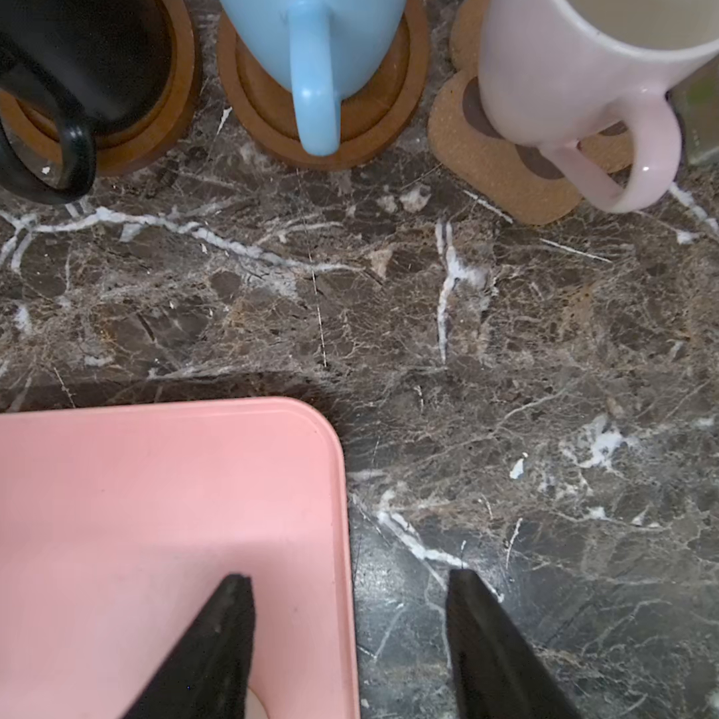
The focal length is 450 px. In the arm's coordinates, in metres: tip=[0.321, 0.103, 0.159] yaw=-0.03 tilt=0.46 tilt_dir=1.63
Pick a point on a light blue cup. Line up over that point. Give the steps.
Light blue cup: pixel (314, 4)
Going straight down, the gripper lands at: (358, 440)
Offset right in the picture ≈ -0.010 m
Offset up in the picture ≈ 0.148 m
Picture right, in the arm's axes = (cos(yaw), sin(yaw)) = (cos(-0.03), sin(-0.03)) = (1.000, -0.030)
Picture up, in the arm's axes = (-sin(yaw), cos(yaw)) = (0.030, 1.000)
Move = offset right × picture right + offset up × picture up = -0.010 × (1.000, -0.030) + 0.148 × (0.030, 1.000) = (-0.006, 0.148) m
Target = tip + move = (0.321, 0.103) + (-0.006, 0.148) = (0.315, 0.251) m
Distance to move = √((-0.006)² + 0.148²) = 0.148 m
Lined up before the move (within 0.02 m)? 0.148 ≥ 0.02, so no
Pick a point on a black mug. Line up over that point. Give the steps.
Black mug: pixel (48, 20)
Going straight down, the gripper lands at: (358, 440)
Offset right in the picture ≈ -0.109 m
Offset up in the picture ≈ 0.158 m
Picture right, in the arm's axes = (cos(yaw), sin(yaw)) = (cos(-0.03), sin(-0.03)) = (1.000, -0.030)
Picture up, in the arm's axes = (-sin(yaw), cos(yaw)) = (0.030, 1.000)
Move = offset right × picture right + offset up × picture up = -0.109 × (1.000, -0.030) + 0.158 × (0.030, 1.000) = (-0.104, 0.161) m
Target = tip + move = (0.321, 0.103) + (-0.104, 0.161) = (0.217, 0.264) m
Distance to move = √((-0.104)² + 0.161²) = 0.192 m
Lined up before the move (within 0.02 m)? 0.192 ≥ 0.02, so no
